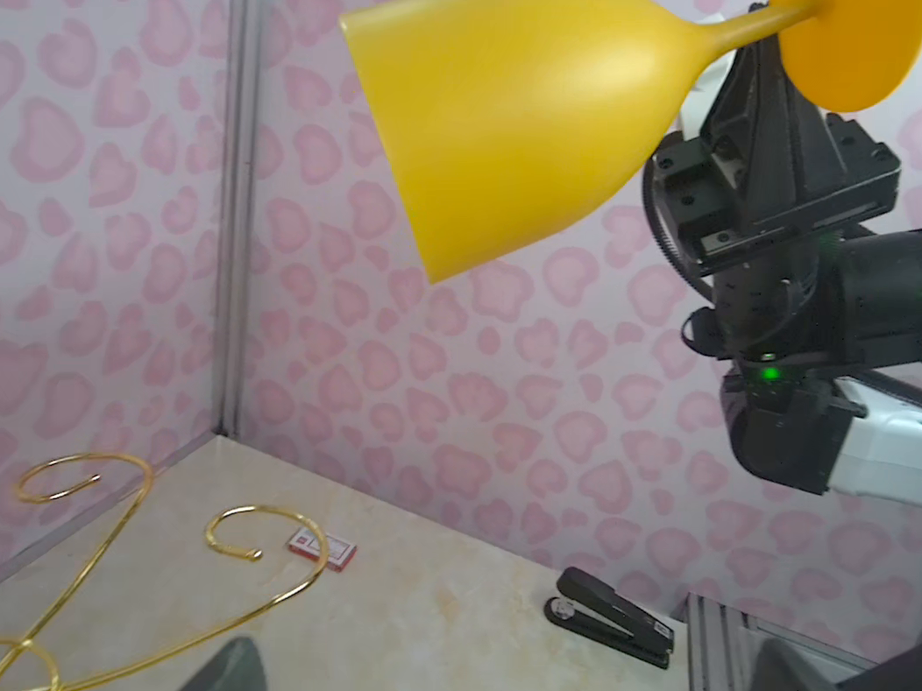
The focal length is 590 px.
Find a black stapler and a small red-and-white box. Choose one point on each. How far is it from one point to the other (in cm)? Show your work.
Black stapler: at (613, 623), depth: about 68.3 cm
Small red-and-white box: at (338, 551), depth: about 71.4 cm
Offset across the image: about 33.4 cm
Depth offset = 71.4 - 68.3 = 3.1 cm
Total distance = sqrt(offset across the image^2 + depth offset^2) = sqrt(33.4^2 + 3.1^2) = 33.5 cm
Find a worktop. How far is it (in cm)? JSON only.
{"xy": [455, 675], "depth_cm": 61.0}
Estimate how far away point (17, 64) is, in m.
0.51
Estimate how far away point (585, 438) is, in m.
0.79
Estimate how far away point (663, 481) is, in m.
0.77
